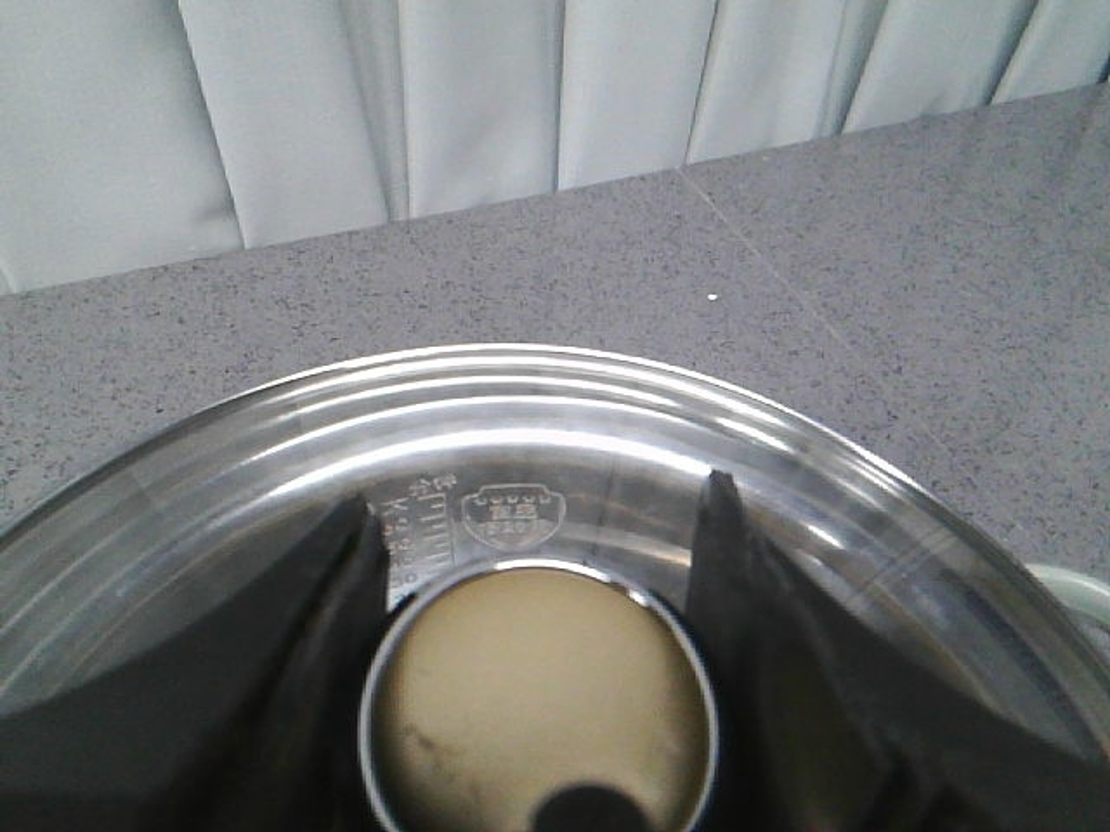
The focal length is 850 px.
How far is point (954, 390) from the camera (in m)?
0.421
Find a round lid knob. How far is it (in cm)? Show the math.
Position in the image: (541, 694)
Edge pixels: (363, 695), (715, 695)
Span in pixels = 715 − 363 = 352 px
Actual span ≈ 3.9 cm
Distance = focal length × actual span / span in pixels = 850 × 3.9 / 352 = 9.4 cm
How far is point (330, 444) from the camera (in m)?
0.196
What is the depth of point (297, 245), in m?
0.481
